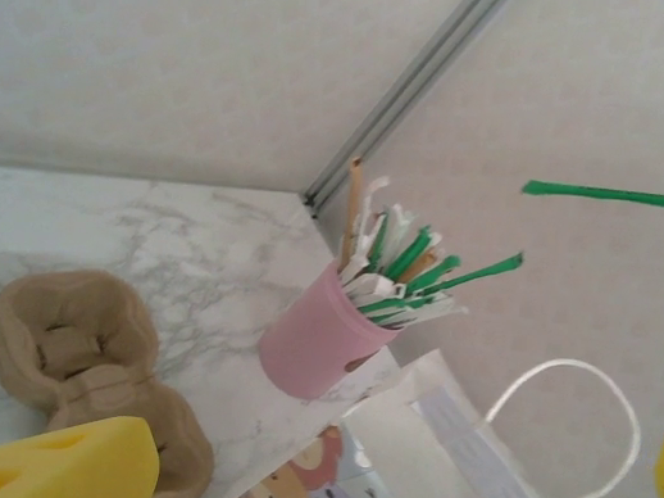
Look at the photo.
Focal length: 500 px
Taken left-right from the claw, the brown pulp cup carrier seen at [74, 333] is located 28 cm left.
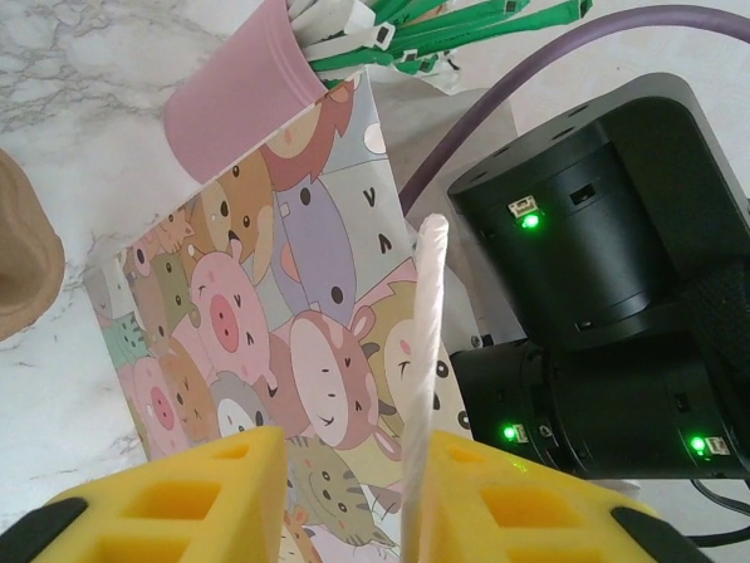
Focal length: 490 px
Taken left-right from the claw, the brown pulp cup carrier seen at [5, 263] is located 18 cm left.
